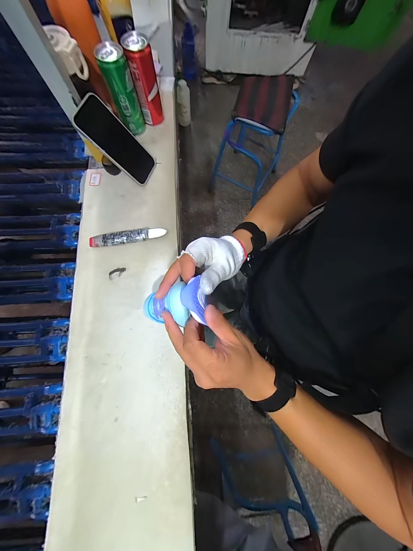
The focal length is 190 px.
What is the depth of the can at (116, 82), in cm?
41.5
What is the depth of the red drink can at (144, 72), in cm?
42.7
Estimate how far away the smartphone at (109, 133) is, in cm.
39.9
